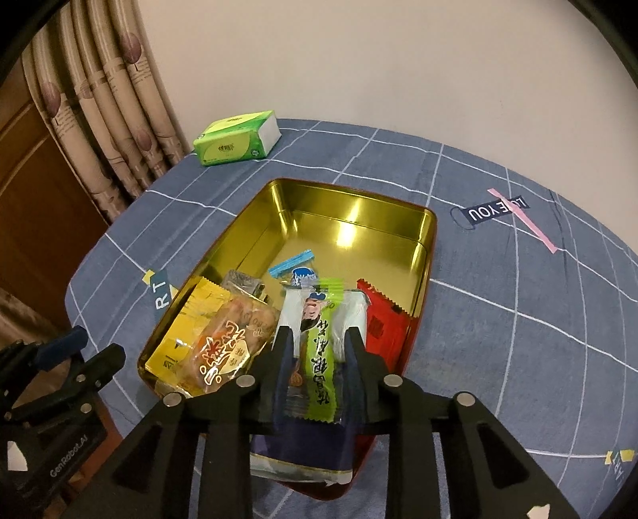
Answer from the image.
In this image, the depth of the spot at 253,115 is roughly 14 inches.
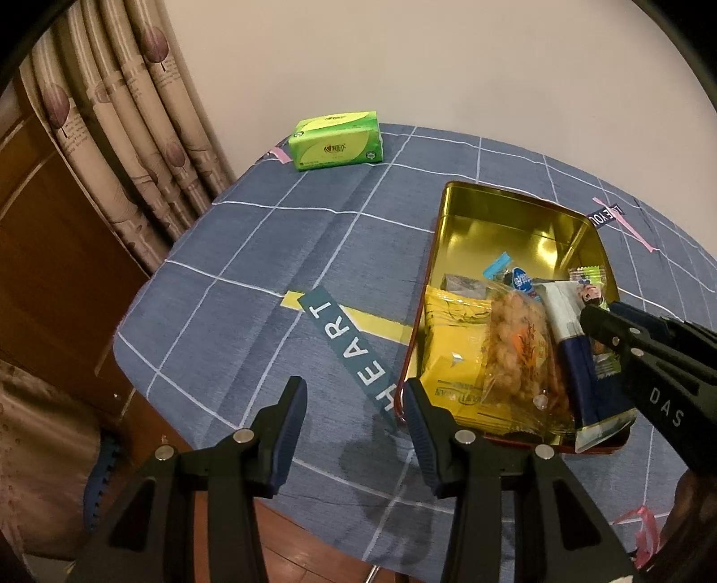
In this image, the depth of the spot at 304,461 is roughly 7 inches.
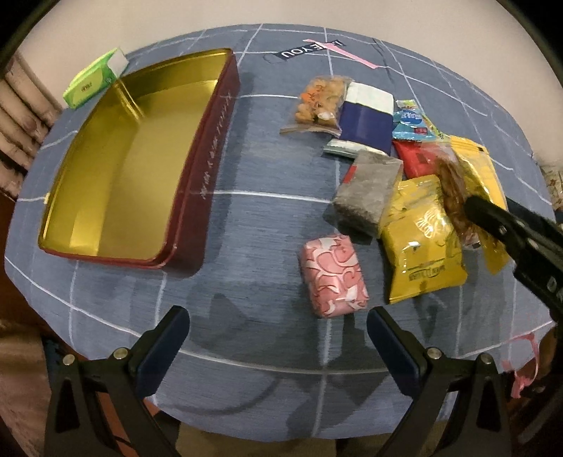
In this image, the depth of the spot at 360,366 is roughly 5 inches.
